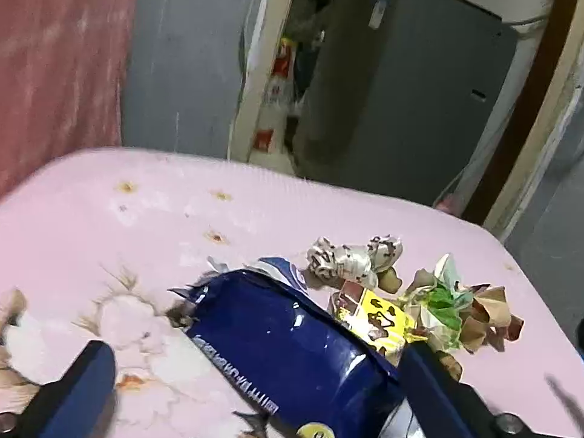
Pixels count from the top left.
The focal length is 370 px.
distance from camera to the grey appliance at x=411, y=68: 91.0 cm
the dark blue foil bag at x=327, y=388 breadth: 4.5 cm
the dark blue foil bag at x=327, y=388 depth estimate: 12.7 cm
